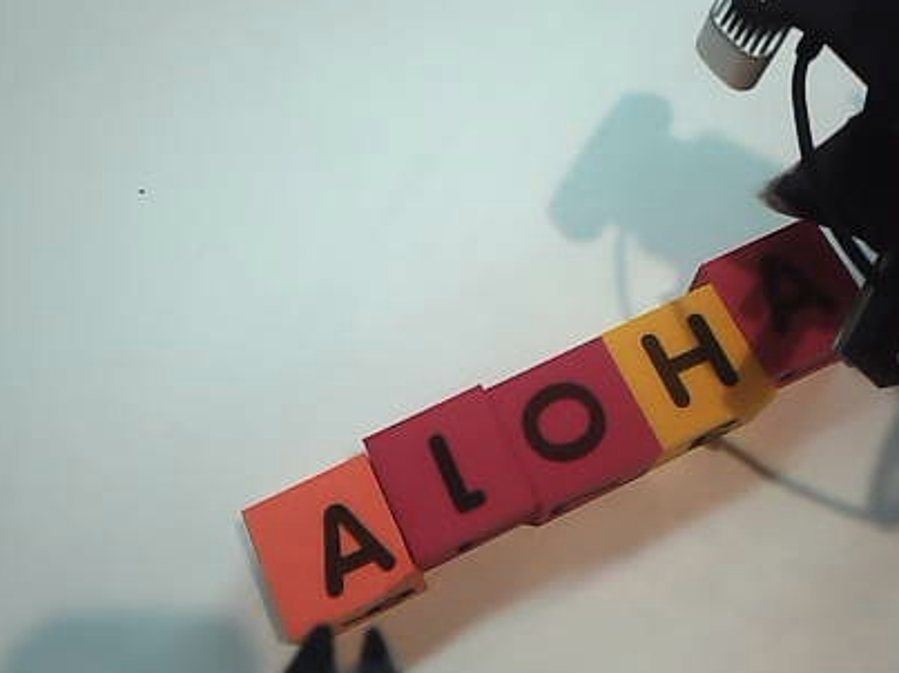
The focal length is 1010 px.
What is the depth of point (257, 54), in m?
0.510
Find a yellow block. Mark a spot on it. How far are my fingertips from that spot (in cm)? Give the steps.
Where the fingertips would meet: pixel (343, 669), depth: about 9.5 cm
Yellow block: pixel (688, 366), depth: about 38.7 cm
Ahead = object depth - fingertip depth = 38.7 - 9.5 = 29.2 cm
Right of the fingertips: about 10.3 cm
Down from the fingertips: about 0.1 cm
Total distance = sqrt(ahead^2 + right^2 + down^2) = sqrt(29.2^2 + 10.3^2 + 0.1^2) = 31.0 cm
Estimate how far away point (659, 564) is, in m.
0.408
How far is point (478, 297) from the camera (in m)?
0.455
